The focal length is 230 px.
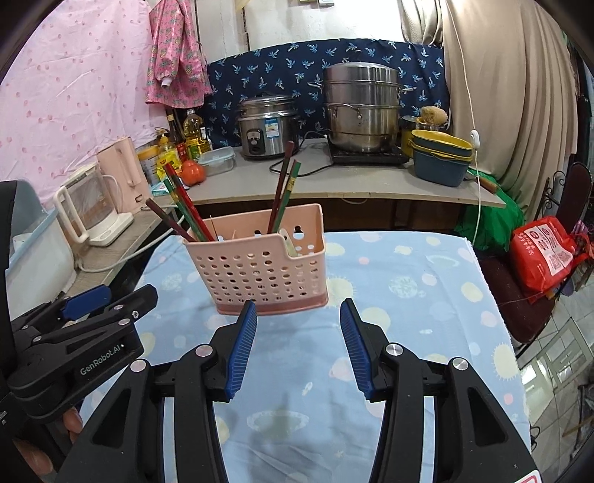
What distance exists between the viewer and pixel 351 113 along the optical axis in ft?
2.075

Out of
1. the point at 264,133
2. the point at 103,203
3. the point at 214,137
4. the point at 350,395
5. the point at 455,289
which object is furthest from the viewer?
the point at 214,137

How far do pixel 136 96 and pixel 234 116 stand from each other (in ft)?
1.794

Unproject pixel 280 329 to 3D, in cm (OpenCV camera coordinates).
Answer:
(-2.6, 11.8, 32.7)

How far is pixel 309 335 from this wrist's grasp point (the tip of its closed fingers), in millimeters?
204

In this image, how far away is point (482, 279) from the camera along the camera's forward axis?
347mm

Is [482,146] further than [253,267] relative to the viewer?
Yes

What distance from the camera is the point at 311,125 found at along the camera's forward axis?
104.5 centimetres

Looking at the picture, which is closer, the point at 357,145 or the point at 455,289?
the point at 455,289

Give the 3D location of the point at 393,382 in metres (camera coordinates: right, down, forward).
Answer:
(0.032, 0.045, 0.064)

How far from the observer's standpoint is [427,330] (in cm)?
28.7

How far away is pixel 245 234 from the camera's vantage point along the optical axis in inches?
13.23

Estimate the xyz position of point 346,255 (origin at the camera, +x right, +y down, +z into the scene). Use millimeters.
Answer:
(92, 11, 436)

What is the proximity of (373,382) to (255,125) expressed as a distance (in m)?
0.895

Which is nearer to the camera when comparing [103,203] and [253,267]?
[253,267]

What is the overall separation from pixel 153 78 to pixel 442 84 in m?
1.300

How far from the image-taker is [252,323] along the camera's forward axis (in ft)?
0.357

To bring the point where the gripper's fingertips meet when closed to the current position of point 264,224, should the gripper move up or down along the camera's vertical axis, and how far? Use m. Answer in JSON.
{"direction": "up", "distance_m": 0.073}

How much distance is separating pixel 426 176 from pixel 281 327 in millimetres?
635

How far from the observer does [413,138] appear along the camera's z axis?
1.970 ft

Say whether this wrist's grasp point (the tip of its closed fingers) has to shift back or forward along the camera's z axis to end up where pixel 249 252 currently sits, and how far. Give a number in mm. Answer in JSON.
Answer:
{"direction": "forward", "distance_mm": 148}

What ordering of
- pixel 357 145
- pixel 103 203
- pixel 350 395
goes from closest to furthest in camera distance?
pixel 350 395, pixel 103 203, pixel 357 145

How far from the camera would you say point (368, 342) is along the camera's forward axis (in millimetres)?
84

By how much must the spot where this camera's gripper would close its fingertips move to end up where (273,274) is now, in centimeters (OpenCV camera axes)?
(-3.4, -0.5, 17.2)

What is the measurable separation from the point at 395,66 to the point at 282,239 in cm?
105.9

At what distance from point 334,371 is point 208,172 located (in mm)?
795

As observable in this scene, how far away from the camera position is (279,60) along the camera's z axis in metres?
0.798
